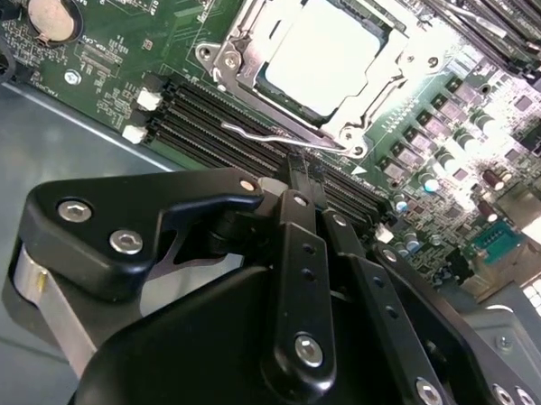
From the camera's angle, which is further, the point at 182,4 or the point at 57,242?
the point at 182,4

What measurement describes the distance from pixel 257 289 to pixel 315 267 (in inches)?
0.61

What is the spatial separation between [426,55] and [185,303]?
0.159 meters

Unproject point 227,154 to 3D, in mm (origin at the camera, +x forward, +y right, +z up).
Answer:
(197, -24, 26)

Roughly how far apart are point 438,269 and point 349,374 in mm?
199

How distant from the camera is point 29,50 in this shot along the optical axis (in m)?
0.173

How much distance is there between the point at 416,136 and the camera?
0.603ft

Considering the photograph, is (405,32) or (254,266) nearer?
(254,266)

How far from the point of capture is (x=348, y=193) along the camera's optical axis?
0.691ft

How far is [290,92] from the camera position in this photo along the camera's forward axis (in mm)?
172

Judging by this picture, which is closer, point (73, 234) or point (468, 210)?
point (73, 234)

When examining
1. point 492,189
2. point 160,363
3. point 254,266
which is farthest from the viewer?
point 492,189

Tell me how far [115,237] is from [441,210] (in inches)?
7.77

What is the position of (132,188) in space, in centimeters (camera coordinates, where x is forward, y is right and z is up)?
(8.7, -3.4, 0.3)

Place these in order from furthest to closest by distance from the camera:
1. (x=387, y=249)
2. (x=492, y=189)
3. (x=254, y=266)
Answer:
(x=492, y=189)
(x=387, y=249)
(x=254, y=266)

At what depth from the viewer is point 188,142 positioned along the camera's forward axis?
0.195 m

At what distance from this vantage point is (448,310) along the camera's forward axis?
10.1 cm

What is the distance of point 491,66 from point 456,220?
9.2cm

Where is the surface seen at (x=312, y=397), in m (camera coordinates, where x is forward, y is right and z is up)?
(0.059, 0.007, -0.032)

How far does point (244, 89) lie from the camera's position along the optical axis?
0.178 meters

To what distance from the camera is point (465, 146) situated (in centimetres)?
18.4

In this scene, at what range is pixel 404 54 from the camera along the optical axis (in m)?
0.163

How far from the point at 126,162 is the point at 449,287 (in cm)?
21.6
